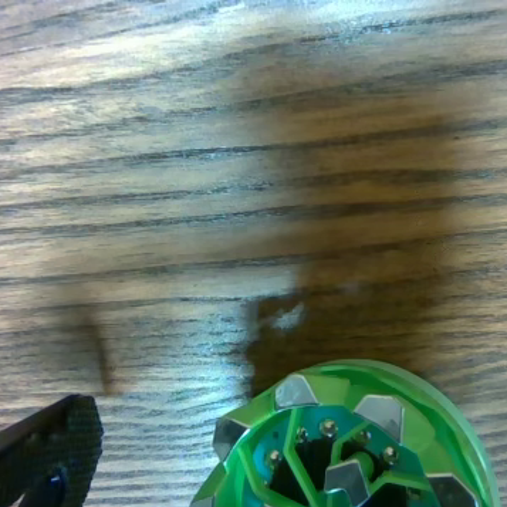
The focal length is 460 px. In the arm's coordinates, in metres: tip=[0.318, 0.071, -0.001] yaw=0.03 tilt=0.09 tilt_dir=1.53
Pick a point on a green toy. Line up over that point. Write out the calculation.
Green toy: at (351, 439)
Spot straight below the gripper: (310, 422)
Error right in the image ≈ 0.006 m
Error up in the image ≈ 0.011 m, after correcting for the viewing angle (in raw pixels, the point is below the landing spot)
Image right, in the arm's axes = (cos(yaw), sin(yaw)) = (cos(0.03), sin(0.03)) = (1.000, 0.030)
Image up, in the arm's axes = (-sin(yaw), cos(yaw)) = (-0.030, 1.000)
Move = error right × image right + error up × image up = 0.006 × (1.000, 0.030) + 0.011 × (-0.030, 1.000) = (0.006, 0.011) m
Goal = tip + move = (0.318, 0.071) + (0.006, 0.011) = (0.324, 0.082) m
Length of the move = √(0.006² + 0.011²) = 0.013 m
Lined up before moving (within 0.02 m)? 0.013 < 0.02, so yes
